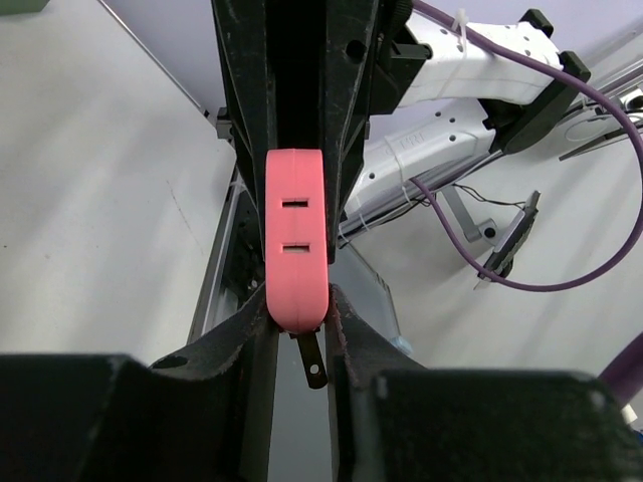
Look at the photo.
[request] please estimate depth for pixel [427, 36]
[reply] 309mm
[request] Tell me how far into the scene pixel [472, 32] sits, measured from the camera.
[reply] 328mm
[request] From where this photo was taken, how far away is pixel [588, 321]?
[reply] 1262mm
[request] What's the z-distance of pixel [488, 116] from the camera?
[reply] 445mm
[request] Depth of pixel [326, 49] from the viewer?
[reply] 148mm
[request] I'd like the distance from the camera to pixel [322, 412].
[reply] 495mm
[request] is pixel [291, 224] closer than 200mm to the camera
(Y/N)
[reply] Y
